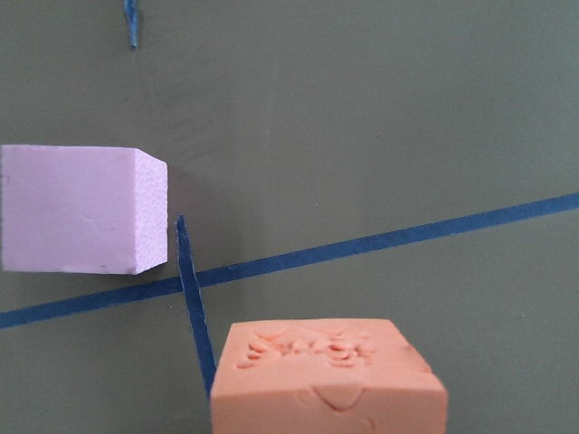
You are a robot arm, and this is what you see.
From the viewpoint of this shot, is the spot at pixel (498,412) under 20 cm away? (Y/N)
N.
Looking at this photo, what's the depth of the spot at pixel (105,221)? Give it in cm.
19.7 cm.
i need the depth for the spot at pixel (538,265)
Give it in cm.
26.7 cm.
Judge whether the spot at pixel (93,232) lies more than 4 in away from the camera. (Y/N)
Y.
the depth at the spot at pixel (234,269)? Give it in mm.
258 mm.
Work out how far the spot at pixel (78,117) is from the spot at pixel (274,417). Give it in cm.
21.6 cm.
